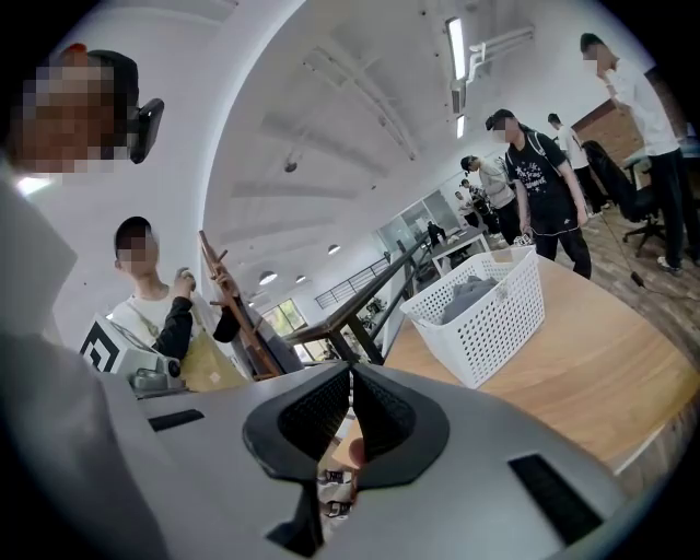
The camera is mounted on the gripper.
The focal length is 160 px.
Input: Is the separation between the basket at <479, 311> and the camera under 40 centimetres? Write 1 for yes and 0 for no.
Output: 1
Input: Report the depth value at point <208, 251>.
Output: Approximately 61.6 centimetres.
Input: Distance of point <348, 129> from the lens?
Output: 246.0 centimetres, roughly.
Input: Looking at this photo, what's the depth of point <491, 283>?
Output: Looks like 39.9 centimetres.
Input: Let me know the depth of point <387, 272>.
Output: Somewhere near 125.0 centimetres.
